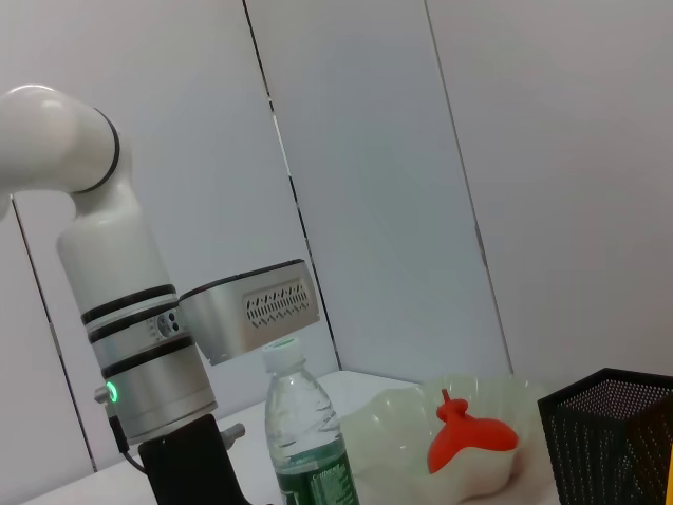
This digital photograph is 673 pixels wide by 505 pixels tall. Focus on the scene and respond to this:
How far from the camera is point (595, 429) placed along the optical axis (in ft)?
1.309

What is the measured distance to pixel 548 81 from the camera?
0.586m

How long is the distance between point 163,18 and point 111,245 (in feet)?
2.178

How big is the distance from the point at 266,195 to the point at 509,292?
473mm

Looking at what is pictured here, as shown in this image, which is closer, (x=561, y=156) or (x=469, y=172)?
(x=561, y=156)

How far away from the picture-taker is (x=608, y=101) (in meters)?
0.542

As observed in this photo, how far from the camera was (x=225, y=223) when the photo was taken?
1003 millimetres

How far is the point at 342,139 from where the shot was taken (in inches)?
35.67

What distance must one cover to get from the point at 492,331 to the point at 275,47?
55.0 cm

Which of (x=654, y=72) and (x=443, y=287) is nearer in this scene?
(x=654, y=72)

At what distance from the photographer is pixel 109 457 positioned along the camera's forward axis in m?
0.907

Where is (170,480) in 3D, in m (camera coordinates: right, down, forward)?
(-0.103, 0.141, 0.401)

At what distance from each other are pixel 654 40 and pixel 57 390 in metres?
0.812

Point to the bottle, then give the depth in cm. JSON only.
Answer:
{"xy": [303, 443], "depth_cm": 50.0}

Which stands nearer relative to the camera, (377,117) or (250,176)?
(377,117)

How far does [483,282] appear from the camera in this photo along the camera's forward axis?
736 millimetres

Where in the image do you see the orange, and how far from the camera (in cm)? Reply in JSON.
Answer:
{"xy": [468, 437], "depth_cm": 55.0}

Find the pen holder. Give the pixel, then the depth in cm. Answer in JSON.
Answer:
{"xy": [617, 423], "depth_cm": 38.2}

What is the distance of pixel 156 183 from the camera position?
0.953m

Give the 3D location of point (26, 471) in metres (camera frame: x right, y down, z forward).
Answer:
(-0.409, 0.290, 0.856)
